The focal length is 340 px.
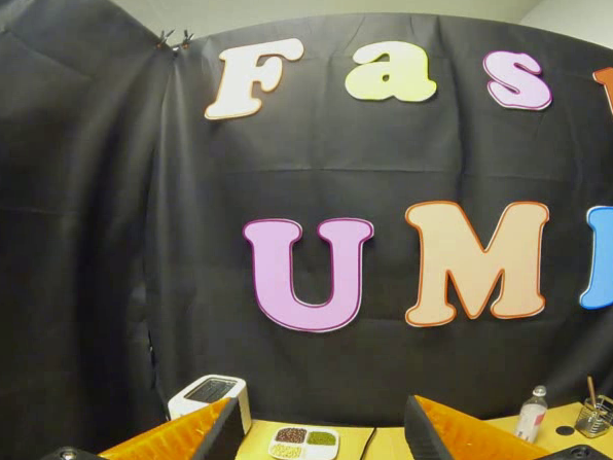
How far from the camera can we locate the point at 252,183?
770mm

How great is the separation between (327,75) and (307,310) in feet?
2.23

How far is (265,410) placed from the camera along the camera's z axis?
70.4cm

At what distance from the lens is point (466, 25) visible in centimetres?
73.7

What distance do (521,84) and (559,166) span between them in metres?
0.29

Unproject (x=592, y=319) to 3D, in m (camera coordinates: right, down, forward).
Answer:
(0.788, 0.260, 0.615)

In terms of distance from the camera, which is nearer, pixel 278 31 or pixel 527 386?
pixel 527 386

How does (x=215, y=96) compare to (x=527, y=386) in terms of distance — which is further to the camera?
(x=215, y=96)

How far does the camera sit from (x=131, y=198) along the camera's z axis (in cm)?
79.0

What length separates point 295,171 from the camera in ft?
2.48

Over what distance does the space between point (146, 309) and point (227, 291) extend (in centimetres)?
25.5

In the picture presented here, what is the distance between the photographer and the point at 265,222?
0.74 metres

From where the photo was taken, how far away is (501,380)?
637 mm

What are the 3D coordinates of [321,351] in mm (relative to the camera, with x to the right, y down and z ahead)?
(32, 313, 701)

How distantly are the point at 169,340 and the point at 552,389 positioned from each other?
3.471ft

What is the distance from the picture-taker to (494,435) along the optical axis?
8.4 cm

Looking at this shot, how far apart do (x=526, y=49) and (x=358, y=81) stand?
1.928ft

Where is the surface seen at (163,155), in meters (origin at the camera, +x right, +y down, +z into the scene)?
(-0.390, -0.234, 0.818)

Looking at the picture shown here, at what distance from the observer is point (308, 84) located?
0.80 metres

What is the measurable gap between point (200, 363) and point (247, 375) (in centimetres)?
13.1
